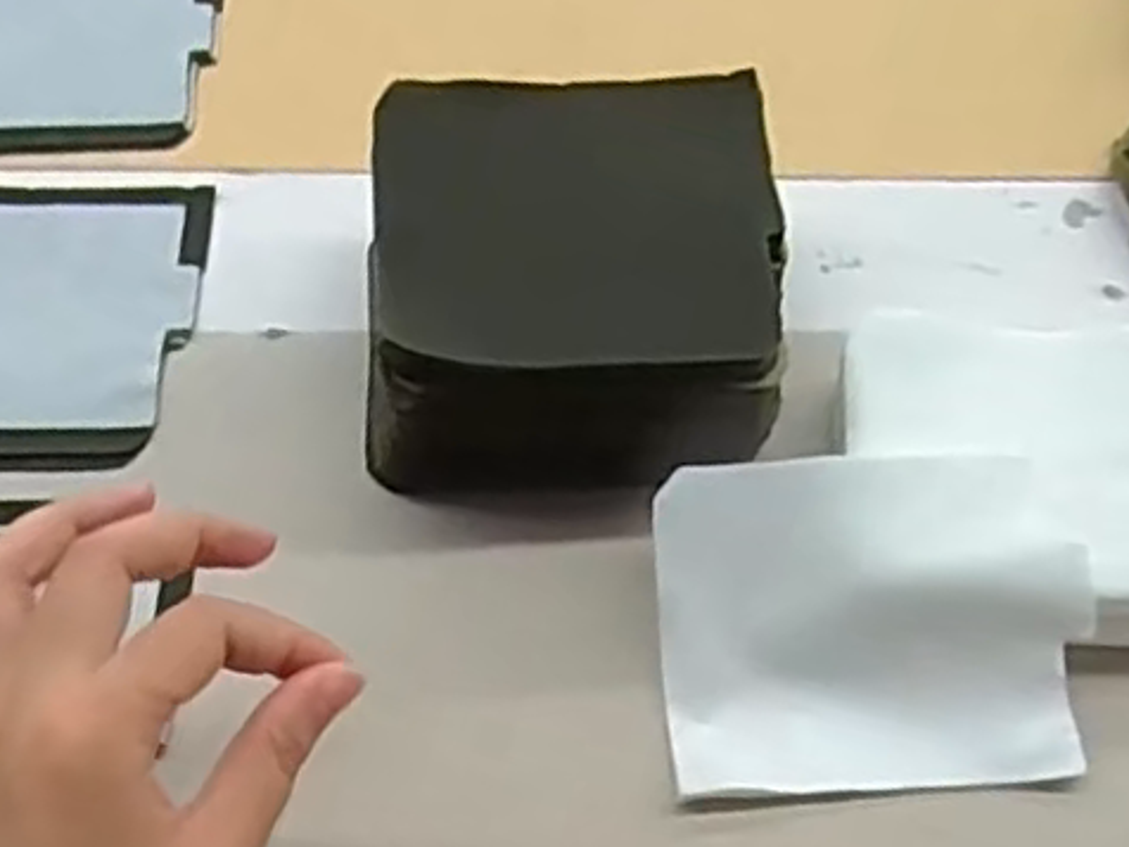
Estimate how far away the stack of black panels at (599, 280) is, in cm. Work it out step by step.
Opposite edges: (583, 82), (583, 488)
Actual size ≈ 14.2 cm
Apparent size = 488 - 82 = 406 px
Focal length ≈ 1380 px
Distance from the camera = focal length · actual size / apparent size = 1380 · 14.2 / 406 = 48.3 cm
